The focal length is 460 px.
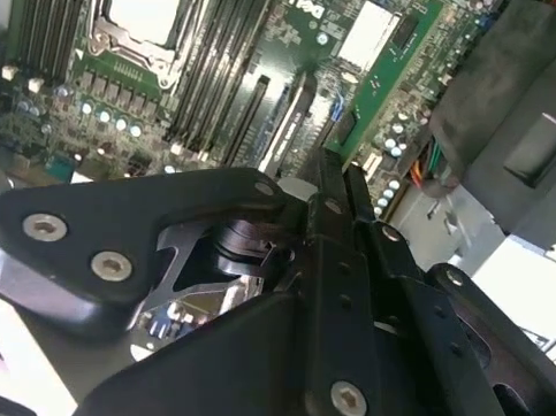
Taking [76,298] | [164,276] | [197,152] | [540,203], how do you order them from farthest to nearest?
[197,152], [540,203], [164,276], [76,298]

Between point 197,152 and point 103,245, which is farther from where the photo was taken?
point 197,152

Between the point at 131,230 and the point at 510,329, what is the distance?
9.0cm

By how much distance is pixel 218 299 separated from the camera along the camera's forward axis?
33.1cm

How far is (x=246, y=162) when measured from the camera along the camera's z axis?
1.234 ft

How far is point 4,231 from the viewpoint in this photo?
7.2cm

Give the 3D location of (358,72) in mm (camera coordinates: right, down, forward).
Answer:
(59, -99, 328)

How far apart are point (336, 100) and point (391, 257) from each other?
24.0cm

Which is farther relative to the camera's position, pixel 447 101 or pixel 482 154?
pixel 447 101

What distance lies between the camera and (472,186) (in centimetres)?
23.4

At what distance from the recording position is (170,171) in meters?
0.378

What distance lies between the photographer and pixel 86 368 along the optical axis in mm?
70

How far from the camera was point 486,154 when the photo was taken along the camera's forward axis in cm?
22.7

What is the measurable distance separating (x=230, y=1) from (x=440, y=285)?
268 mm

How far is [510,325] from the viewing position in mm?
108

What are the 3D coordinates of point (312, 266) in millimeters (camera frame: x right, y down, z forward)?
(7, 12, 93)
